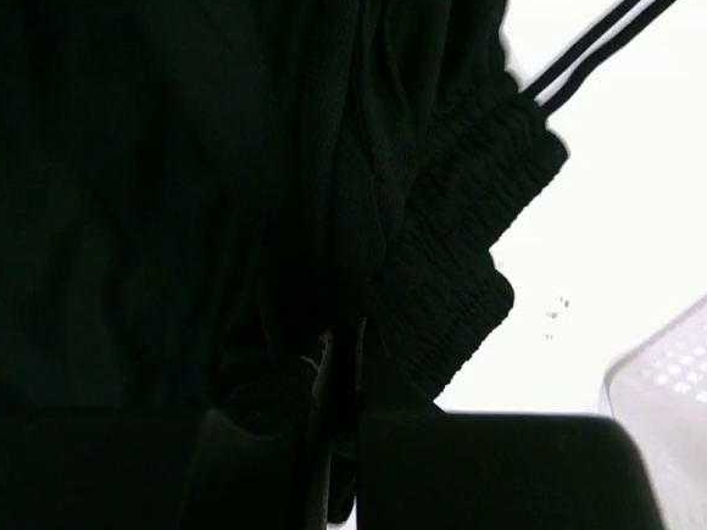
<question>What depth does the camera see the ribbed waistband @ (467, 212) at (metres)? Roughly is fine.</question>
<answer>The ribbed waistband @ (467, 212) sits about 0.19 metres away.</answer>
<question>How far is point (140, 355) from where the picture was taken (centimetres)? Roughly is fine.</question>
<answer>Estimated at 19 centimetres.</answer>
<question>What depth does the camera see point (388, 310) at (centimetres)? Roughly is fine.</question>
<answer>18 centimetres.</answer>
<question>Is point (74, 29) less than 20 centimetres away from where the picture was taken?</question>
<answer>yes</answer>
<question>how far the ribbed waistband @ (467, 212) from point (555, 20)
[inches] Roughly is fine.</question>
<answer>It's about 4 inches.</answer>
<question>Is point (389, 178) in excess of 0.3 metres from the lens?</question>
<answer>no</answer>
